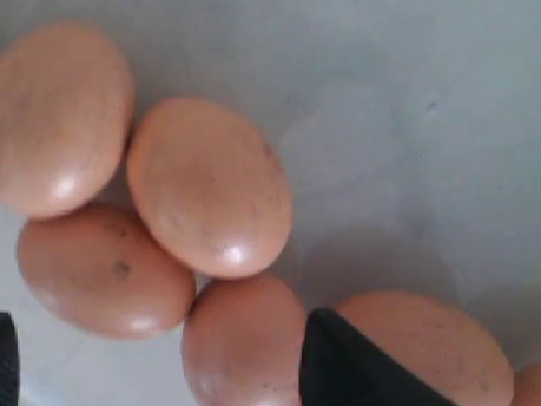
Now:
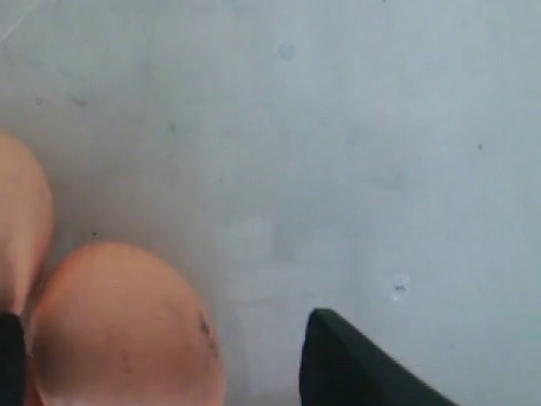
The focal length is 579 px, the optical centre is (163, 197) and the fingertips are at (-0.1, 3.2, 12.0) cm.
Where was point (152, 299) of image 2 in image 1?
[222, 131]
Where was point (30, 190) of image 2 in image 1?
[112, 66]
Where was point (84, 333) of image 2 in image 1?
[172, 159]
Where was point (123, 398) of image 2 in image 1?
[210, 200]
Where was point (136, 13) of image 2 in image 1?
out of view
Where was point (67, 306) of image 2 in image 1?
[156, 144]
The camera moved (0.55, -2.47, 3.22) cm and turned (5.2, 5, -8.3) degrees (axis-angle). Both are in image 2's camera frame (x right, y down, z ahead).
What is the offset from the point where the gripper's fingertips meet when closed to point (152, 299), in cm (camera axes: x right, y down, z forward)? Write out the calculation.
Same point in image 1: (222, 131)
Lens distortion: small
Corrected for the turn = (222, 131) rotated by (-5.2, -5, 8.3) degrees = (176, 189)
Disparity in y = 189 - 299 = -110 px
Pixels from centre = 189 - 197 = -8 px
Depth = (focal length * move down - pixels from centre * move ahead) / disparity = (579 * (-2.47) - (-8) * 3.22) / (-110) = (-1430.13 - (-25.76)) / (-110) = -1404.37 / (-110) = 12.8 cm
Right of the camera = (x - centre x) * depth / focal length = (152 - 163) * 12.8 / 579 = -0.2 cm
Down from the camera = (y - centre y) * depth / focal length = (299 - 197) * 12.8 / 579 = 2.3 cm
Offset = (right, down, depth) - fingertips = (-0.2, 2.3, 12.8) - (-0.1, 3.2, 12.0) = (-0.1, -0.9, 0.8) cm
Would the fingertips close on that exact spot? maybe
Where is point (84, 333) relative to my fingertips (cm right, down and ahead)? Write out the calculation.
Same point in image 1: (172, 159)
Lens distortion: small
Corrected for the turn = (172, 159) rotated by (-5.2, -5, 8.3) degrees = (123, 209)
Disparity in y = 209 - 333 = -124 px
Pixels from centre = 209 - 197 = 12 px
Depth = (focal length * move down - pixels from centre * move ahead) / disparity = (579 * (-2.47) - 12 * 3.22) / (-124) = (-1430.13 - 38.64) / (-124) = -1468.77 / (-124) = 11.8 cm
Right of the camera = (x - centre x) * depth / focal length = (84 - 163) * 11.8 / 579 = -1.6 cm
Down from the camera = (y - centre y) * depth / focal length = (333 - 197) * 11.8 / 579 = 2.8 cm
Offset = (right, down, depth) - fingertips = (-1.6, 2.8, 11.8) - (-0.1, 3.2, 12.0) = (-1.5, -0.4, -0.2) cm
Would the fingertips close on that exact spot? yes
